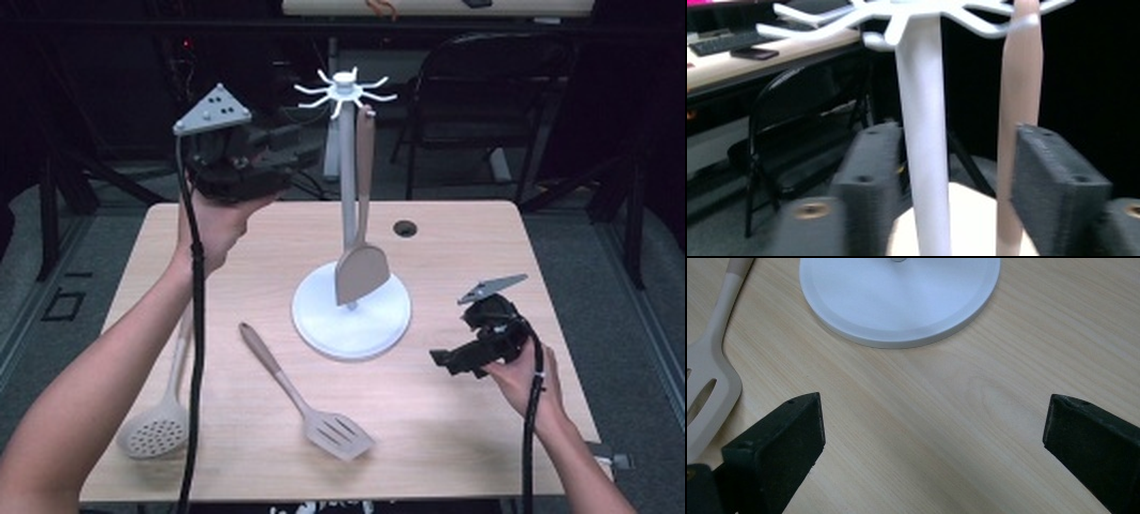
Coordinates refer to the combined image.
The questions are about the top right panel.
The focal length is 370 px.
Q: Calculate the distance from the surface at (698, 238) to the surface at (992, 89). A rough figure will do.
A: 1.4 meters
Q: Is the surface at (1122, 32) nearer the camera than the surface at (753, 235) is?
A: yep
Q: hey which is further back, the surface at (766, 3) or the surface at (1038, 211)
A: the surface at (766, 3)
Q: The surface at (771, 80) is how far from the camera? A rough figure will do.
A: 1.0 meters
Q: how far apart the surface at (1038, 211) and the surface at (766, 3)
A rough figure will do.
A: 1.8 meters
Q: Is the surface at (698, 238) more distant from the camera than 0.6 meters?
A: yep
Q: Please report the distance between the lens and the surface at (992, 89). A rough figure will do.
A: 1.5 meters
